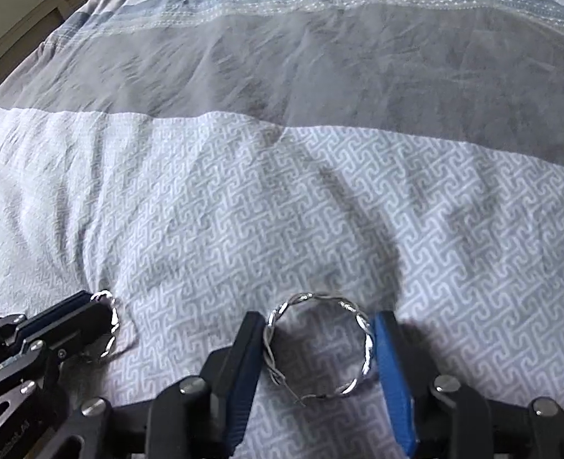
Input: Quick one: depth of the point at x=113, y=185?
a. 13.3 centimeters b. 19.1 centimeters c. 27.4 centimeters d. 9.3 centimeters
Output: b. 19.1 centimeters
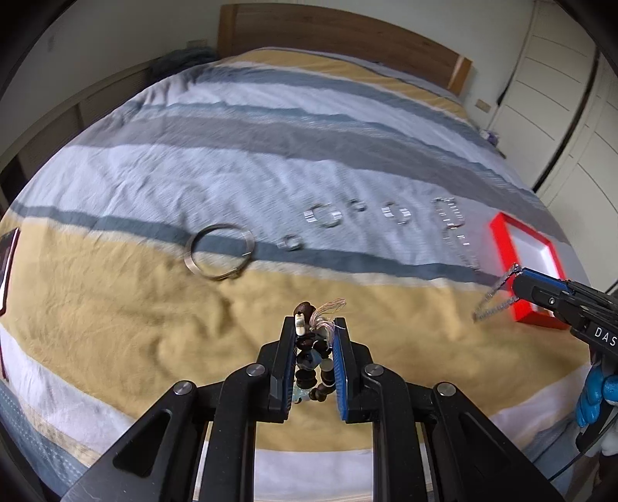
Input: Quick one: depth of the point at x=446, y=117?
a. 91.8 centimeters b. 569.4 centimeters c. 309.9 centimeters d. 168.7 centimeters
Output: a. 91.8 centimeters
